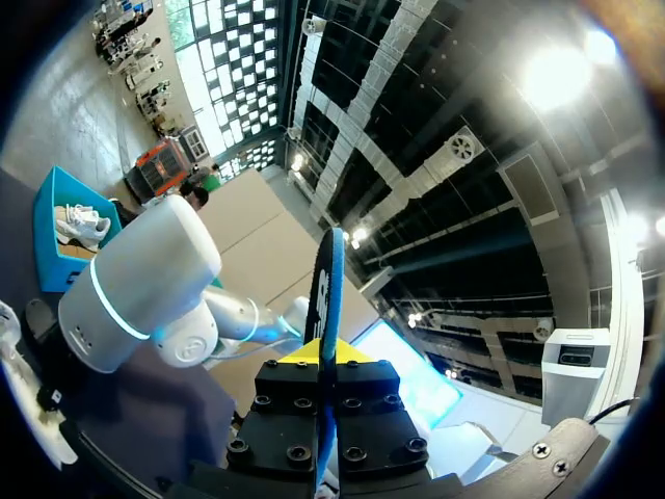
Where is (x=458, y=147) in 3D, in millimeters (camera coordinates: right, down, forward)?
(2399, -2014, 3247)

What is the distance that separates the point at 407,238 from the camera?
6.24 m

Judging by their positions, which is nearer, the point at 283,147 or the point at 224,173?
the point at 224,173

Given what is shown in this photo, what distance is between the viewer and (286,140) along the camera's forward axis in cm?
783.4

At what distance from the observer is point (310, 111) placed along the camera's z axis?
5.81 meters

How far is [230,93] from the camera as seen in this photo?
493.4 centimetres

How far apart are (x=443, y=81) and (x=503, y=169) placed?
76.30 inches

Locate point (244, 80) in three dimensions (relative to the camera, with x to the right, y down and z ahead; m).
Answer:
(-2.697, -5.469, 4.893)

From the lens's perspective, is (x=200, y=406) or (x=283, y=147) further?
(x=283, y=147)

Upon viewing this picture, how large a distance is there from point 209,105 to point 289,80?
2587 mm

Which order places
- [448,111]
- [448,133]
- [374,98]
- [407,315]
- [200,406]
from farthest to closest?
[407,315] > [374,98] > [448,133] > [448,111] > [200,406]

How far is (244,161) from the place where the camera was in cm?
749.9

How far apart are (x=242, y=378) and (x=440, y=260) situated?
523.2 centimetres

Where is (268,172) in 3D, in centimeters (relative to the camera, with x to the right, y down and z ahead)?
(-266.5, -355.5, 873.6)

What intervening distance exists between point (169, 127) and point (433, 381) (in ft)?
25.40

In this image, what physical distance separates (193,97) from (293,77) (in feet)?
10.16

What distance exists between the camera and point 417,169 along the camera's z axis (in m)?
4.36

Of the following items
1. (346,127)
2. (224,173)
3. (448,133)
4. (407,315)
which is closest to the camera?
(448,133)

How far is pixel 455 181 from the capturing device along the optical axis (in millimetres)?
3945

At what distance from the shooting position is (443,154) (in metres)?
3.62

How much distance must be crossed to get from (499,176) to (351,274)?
252.05 inches

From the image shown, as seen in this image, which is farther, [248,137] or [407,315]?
[407,315]

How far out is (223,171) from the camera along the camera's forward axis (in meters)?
7.02
